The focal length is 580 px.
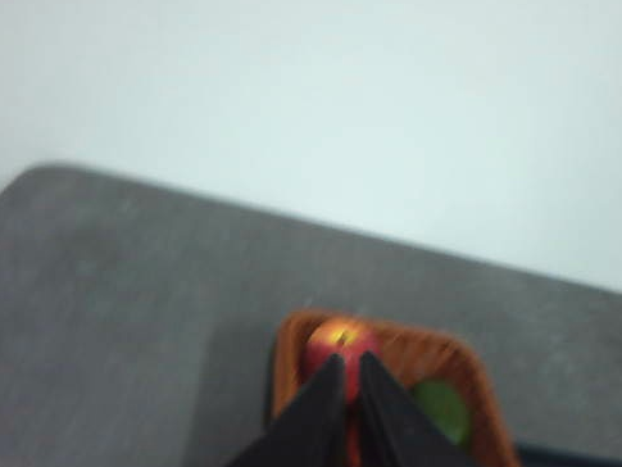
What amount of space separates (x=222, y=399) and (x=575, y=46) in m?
0.578

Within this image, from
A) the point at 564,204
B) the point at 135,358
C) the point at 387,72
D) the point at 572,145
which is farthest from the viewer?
the point at 564,204

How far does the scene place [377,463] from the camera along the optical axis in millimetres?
96

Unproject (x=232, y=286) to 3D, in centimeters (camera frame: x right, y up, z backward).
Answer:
(-8.6, -5.9, -65.5)

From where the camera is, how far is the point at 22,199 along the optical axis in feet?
2.291

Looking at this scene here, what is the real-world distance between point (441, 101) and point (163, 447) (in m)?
0.517

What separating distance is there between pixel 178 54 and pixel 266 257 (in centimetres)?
26.5

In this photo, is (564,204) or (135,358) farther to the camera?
(564,204)

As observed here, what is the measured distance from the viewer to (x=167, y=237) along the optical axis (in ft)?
2.312

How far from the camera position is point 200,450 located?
18.10 inches

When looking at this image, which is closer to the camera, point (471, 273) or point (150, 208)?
point (150, 208)

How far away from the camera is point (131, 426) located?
0.464m

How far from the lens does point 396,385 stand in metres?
0.105

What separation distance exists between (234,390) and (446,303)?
33.0 centimetres

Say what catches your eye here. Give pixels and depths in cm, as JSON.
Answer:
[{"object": "basket", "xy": [471, 365], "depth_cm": 53.6}]

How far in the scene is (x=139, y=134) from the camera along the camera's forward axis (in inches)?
30.14

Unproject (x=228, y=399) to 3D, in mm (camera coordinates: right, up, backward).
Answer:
(-70, -144, -511)

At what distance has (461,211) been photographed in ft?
2.709
